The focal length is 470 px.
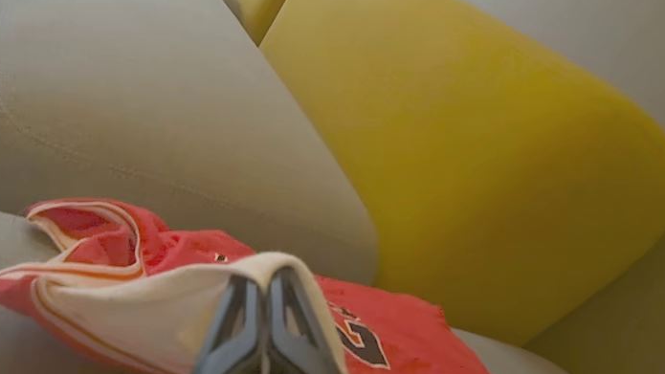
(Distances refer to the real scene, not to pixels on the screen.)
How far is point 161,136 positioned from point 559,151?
0.492 meters

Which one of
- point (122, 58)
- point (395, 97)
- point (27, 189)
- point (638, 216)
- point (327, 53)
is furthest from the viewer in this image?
point (327, 53)

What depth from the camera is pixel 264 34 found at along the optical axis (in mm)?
1577

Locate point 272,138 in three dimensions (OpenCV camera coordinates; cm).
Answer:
(-8.8, -7.1, 68.9)

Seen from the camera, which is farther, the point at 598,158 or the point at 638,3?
the point at 638,3

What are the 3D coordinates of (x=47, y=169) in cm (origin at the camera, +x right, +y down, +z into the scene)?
(-25.8, -1.8, 39.7)

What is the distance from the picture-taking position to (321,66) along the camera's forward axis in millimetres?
1147

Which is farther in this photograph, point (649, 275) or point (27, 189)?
point (649, 275)

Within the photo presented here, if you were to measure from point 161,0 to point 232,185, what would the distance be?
56.1 centimetres

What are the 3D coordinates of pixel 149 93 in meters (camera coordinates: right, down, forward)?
(-0.213, -0.111, 0.538)

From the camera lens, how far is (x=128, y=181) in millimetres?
441

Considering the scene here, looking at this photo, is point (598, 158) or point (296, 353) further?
point (598, 158)

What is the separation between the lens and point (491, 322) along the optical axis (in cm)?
75.6

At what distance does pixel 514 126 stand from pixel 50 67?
58.1 cm

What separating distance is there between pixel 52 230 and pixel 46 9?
43.1 centimetres

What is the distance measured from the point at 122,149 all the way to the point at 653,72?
89.6cm

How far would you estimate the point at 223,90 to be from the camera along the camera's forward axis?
2.338 ft

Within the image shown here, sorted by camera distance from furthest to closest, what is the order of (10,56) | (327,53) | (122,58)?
(327,53) > (122,58) > (10,56)

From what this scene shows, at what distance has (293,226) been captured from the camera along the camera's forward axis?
0.584 m

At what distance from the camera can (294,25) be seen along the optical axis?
136.0 centimetres

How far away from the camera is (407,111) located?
2.804ft

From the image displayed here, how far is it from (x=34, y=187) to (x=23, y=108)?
0.244 feet

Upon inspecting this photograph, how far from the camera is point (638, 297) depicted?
76.8cm
